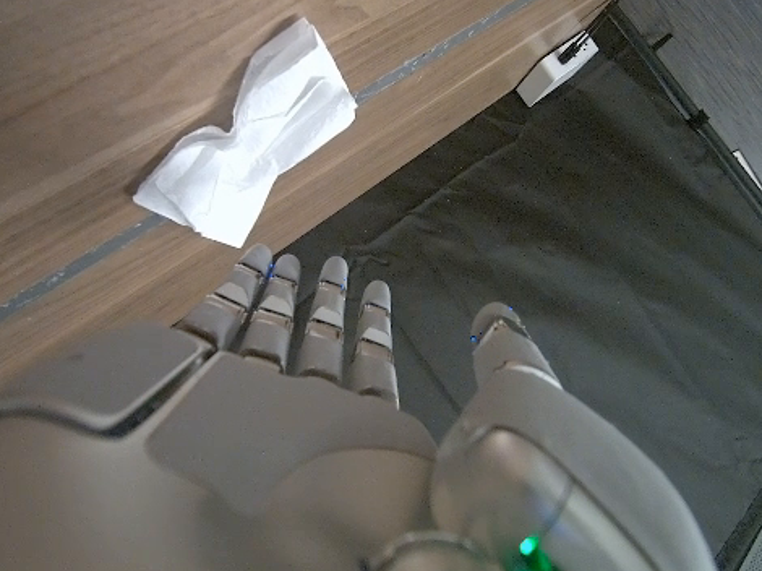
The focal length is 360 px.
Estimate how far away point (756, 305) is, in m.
0.68
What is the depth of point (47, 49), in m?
0.13
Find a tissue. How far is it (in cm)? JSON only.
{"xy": [250, 137], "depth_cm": 22.4}
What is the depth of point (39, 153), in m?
0.16
